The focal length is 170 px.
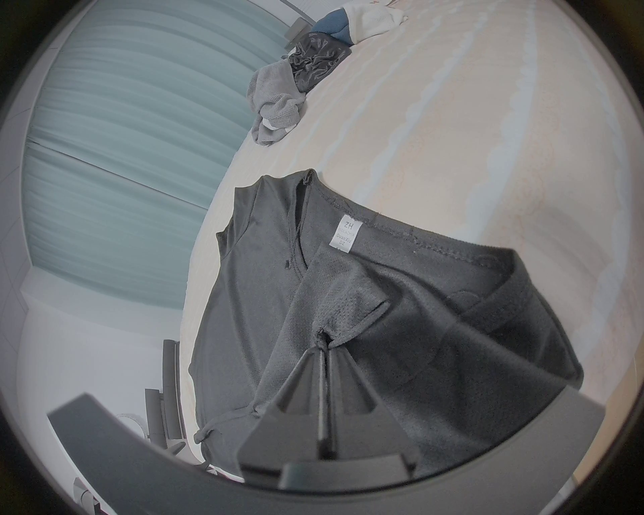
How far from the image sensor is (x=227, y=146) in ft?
3.758

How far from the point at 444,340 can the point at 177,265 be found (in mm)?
2264

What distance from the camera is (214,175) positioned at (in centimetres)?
123.9

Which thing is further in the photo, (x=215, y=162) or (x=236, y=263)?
(x=215, y=162)

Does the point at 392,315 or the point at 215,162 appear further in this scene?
the point at 215,162

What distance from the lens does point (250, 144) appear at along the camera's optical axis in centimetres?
61.7

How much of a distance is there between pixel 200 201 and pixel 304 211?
1635 millimetres

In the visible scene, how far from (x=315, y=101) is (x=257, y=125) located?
202mm

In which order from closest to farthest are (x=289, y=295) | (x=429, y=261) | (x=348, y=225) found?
(x=429, y=261), (x=348, y=225), (x=289, y=295)

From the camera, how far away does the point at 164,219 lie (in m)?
1.242

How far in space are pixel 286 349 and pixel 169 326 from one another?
2680 millimetres

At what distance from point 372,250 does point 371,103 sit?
0.553 ft

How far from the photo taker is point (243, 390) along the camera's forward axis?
0.563ft

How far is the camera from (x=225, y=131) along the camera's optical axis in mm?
1058

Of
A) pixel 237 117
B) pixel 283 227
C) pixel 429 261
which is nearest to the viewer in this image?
pixel 429 261

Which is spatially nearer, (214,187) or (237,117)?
(237,117)

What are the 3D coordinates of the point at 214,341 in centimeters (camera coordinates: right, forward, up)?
(-20.2, 27.4, -15.8)

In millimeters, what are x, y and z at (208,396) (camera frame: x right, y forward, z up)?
(-241, 263, -292)

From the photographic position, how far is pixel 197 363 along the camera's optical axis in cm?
35.2

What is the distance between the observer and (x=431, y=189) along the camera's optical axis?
88 millimetres

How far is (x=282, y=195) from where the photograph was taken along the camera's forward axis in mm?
193

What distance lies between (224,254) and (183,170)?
1.405 meters

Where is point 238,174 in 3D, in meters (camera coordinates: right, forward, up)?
(-0.303, 0.556, 0.303)
